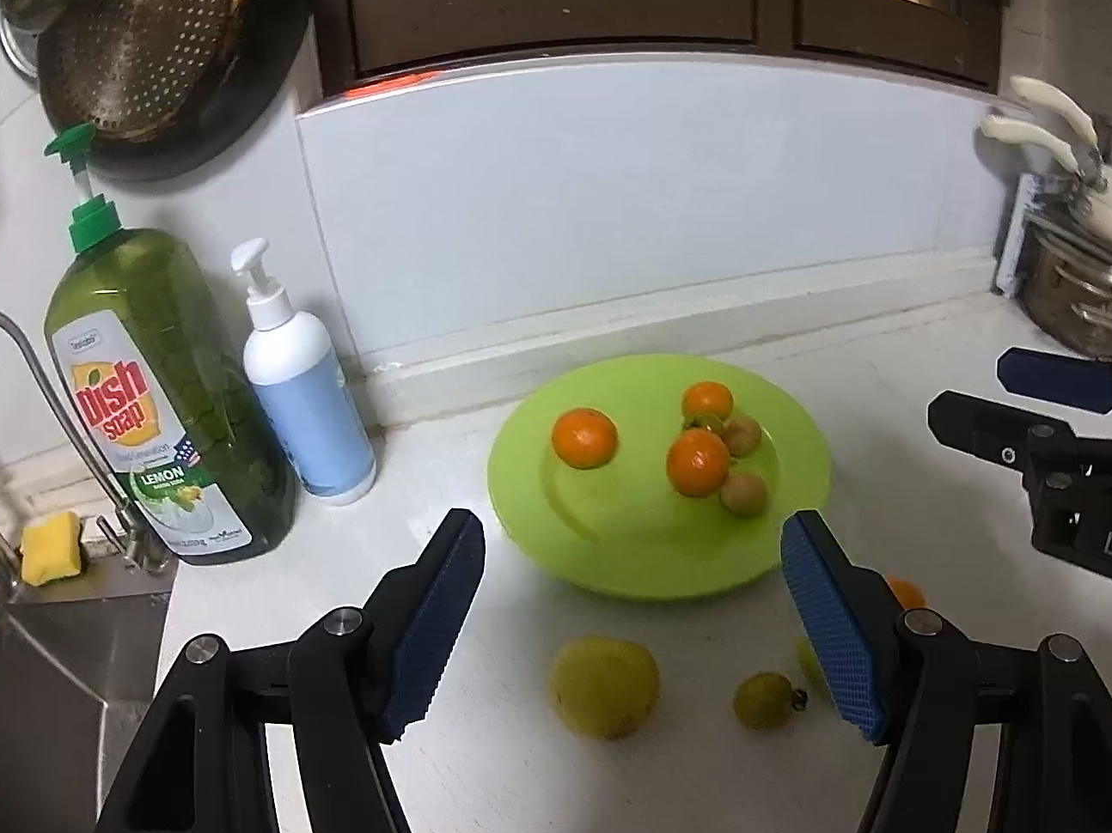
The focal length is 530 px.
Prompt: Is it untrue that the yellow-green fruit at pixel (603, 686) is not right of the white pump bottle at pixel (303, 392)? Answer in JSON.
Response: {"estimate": "yes"}

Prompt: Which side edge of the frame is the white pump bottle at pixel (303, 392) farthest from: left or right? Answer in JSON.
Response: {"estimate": "right"}

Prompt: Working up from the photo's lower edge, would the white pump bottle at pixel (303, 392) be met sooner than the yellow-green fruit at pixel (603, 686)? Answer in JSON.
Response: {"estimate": "no"}

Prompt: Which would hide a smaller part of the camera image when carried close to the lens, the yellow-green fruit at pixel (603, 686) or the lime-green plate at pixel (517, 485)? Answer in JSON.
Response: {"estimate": "the yellow-green fruit"}

